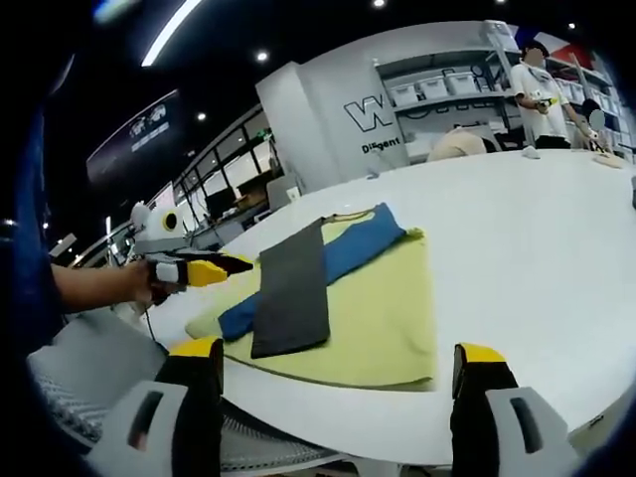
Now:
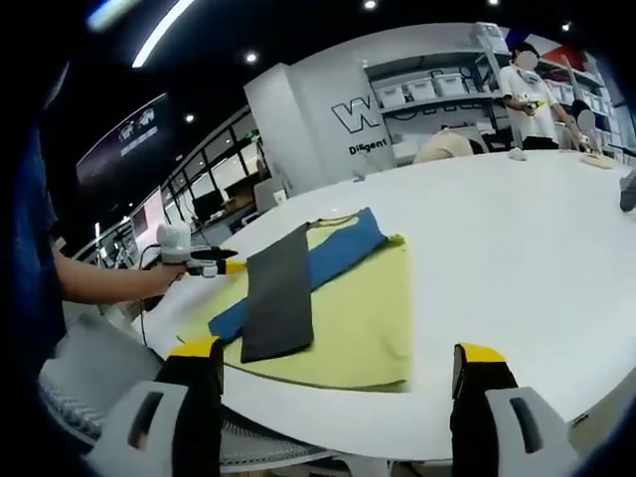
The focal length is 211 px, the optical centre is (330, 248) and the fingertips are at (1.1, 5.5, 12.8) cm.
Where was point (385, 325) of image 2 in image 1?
[405, 319]
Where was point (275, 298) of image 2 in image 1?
[288, 293]
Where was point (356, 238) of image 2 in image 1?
[372, 233]
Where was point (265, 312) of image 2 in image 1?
[278, 307]
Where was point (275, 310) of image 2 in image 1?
[288, 305]
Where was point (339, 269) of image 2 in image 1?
[355, 263]
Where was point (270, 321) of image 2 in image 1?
[283, 316]
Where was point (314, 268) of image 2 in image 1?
[330, 262]
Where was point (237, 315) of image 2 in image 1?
[247, 310]
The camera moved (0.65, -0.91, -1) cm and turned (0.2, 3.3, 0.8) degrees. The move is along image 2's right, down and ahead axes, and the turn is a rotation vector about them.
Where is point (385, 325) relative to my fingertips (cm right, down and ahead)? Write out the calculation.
Same point in image 1: (405, 319)
Lens distortion: small
Corrected for the turn = (405, 319) rotated by (-0.2, -3.3, -0.8) degrees = (393, 318)
Parallax in x = 393 - 385 = 8 px, too small to triangulate
Depth by eye ~ 19.0 cm
Right of the camera ~ 5.3 cm
Down from the camera ~ 7.4 cm
From the fingertips = (right, down, depth) - fingertips = (5.3, 7.4, 19.0) - (1.1, 5.5, 12.8) = (4.2, 1.9, 6.2) cm
Between the fingers? no
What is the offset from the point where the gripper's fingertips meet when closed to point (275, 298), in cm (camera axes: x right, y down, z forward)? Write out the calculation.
Same point in image 1: (288, 293)
Lens distortion: small
Corrected for the turn = (288, 293) rotated by (-0.2, -3.3, -0.8) degrees = (276, 295)
Parallax in y = 295 - 298 = -3 px, too small to triangulate
Depth by eye ~ 29.0 cm
Right of the camera ~ -7.9 cm
Down from the camera ~ 7.2 cm
From the fingertips = (right, down, depth) - fingertips = (-7.9, 7.2, 29.0) - (1.1, 5.5, 12.8) = (-9.0, 1.7, 16.2) cm
Between the fingers? no
